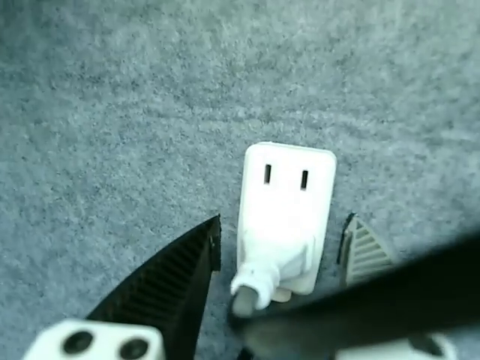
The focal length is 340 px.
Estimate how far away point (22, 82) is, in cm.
14.8
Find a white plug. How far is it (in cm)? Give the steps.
Pixel: (287, 187)
Opposite edges: (239, 222), (325, 234)
Size in pixels = sqrt((325 - 239)^2 + (234 - 222)^2) = 87 px
True size: about 3.0 cm
Distance from the camera = focal length * true size / size in pixels = 340 * 3.0 / 87 = 11.7 cm
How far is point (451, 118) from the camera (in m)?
0.10
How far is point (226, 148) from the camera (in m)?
0.12
